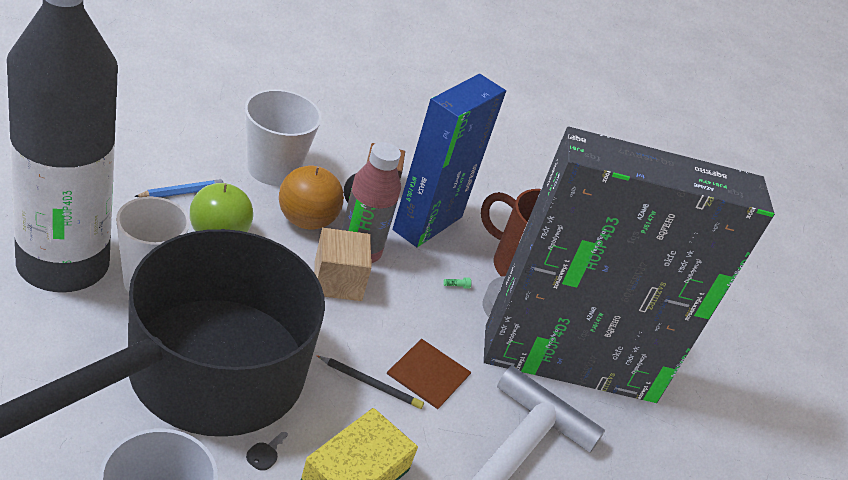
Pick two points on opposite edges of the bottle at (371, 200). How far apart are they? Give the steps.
True size ≈ 4.9 cm
Opposite edges: (350, 194), (395, 207)
Size in the image = √((395 - 350)² + (207 - 194)²) = 47 px
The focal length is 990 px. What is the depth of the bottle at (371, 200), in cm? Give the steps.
Distance from the camera = focal length × true size / size in the image = 990 × 4.9 / 47 = 103.2 cm
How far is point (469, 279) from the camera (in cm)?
108.7
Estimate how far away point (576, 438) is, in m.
0.954
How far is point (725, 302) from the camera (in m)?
1.183
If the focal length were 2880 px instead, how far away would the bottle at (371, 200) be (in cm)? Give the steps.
Distance from the camera = focal length × true size / size in the image = 2880 × 4.9 / 47 = 300.3 cm
